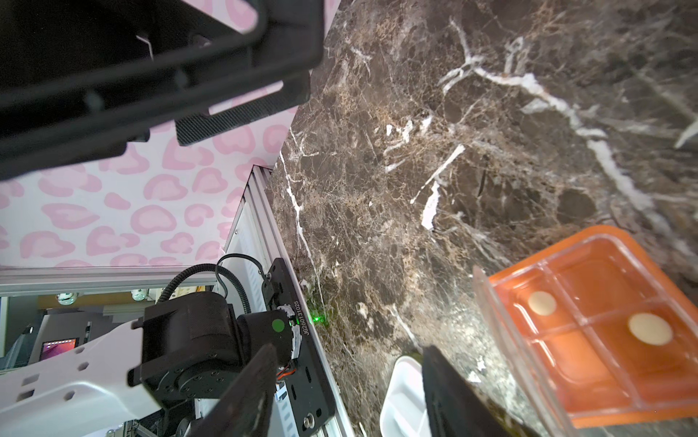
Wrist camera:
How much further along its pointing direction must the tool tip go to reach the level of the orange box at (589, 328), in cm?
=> 1.7 centimetres
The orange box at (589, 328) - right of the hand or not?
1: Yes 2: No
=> 1
